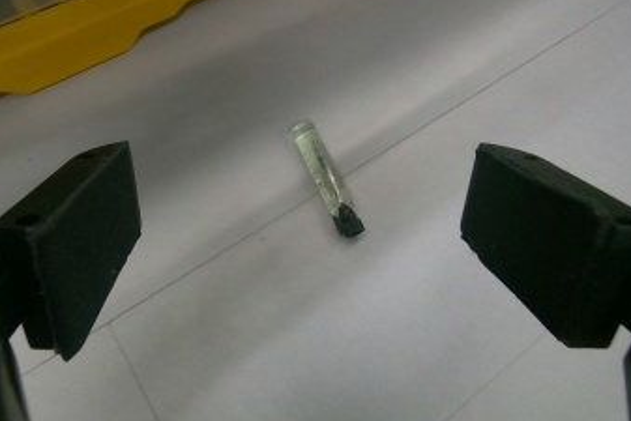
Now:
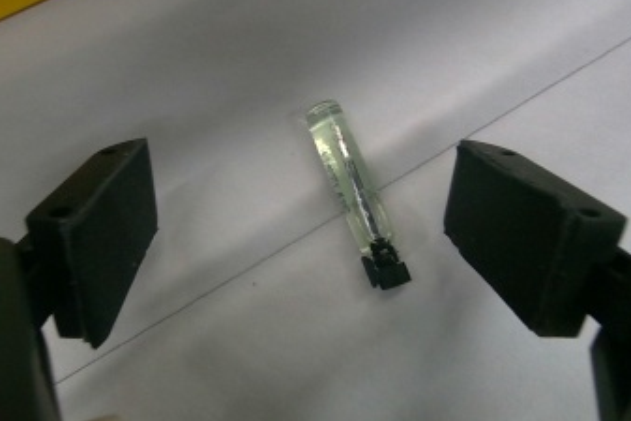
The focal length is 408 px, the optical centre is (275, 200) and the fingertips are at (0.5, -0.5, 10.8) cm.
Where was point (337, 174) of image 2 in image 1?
[313, 168]
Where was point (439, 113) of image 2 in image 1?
[389, 121]
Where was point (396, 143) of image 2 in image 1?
[356, 144]
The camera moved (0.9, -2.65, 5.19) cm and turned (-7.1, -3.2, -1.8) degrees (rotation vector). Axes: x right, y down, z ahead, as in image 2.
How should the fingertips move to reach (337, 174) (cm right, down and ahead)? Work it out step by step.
Same point in image 1: (313, 168)
Lens distortion: small
Without the rotation = (313, 168) rotated by (7.1, 3.2, 1.8) degrees = (339, 118)
Disparity in y = 118 - 174 = -56 px
Pixels from centre = 118 - 200 = -82 px
Depth = (focal length * move down - pixels from centre * move ahead) / disparity = (408 * (-2.65) - (-82) * 5.19) / (-56) = (-1081.2 - (-425.58)) / (-56) = -655.62 / (-56) = 11.7 cm
Right of the camera = (x - centre x) * depth / focal length = (337 - 275) * 11.7 / 408 = 1.8 cm
Down from the camera = (y - centre y) * depth / focal length = (174 - 200) * 11.7 / 408 = -0.7 cm
From the fingertips = (right, down, depth) - fingertips = (1.8, -0.7, 11.7) - (0.5, -0.5, 10.8) = (1.3, -0.2, 0.9) cm
Would the fingertips close on that exact spot? maybe
